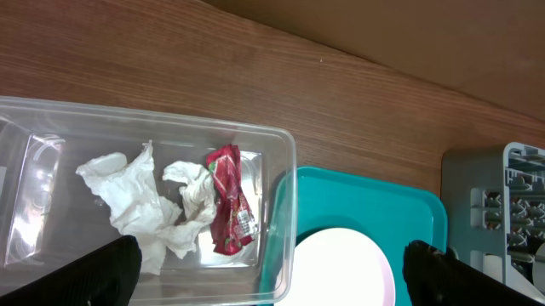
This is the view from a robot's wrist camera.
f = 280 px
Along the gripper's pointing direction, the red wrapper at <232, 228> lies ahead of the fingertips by 19.6 cm.
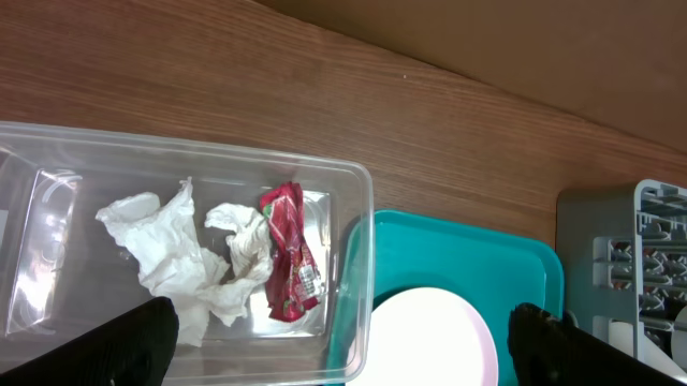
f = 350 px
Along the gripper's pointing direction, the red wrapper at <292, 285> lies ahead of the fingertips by 19.7 cm.
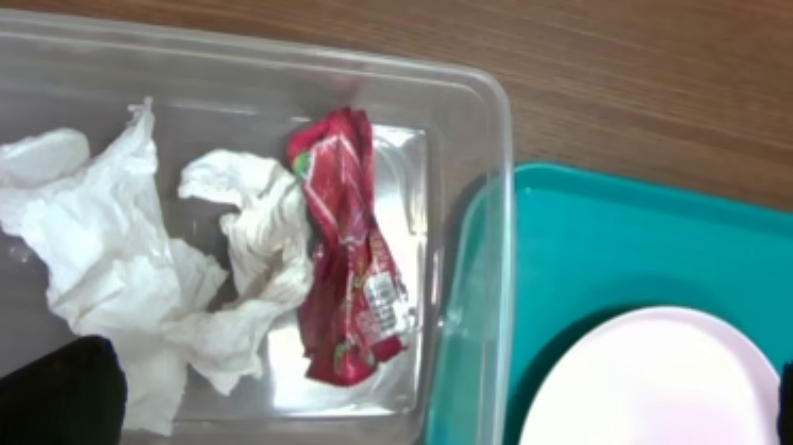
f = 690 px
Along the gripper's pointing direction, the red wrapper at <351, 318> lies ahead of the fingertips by 19.6 cm.
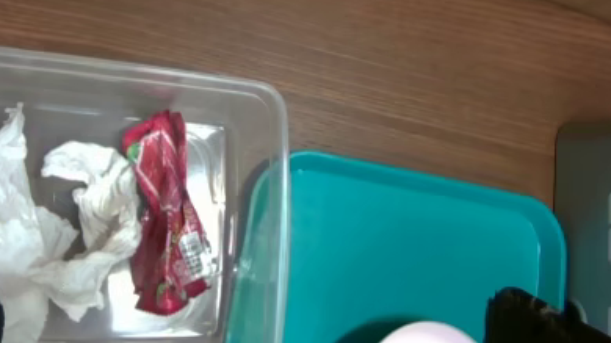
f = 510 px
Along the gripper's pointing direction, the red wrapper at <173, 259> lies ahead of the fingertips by 19.9 cm.
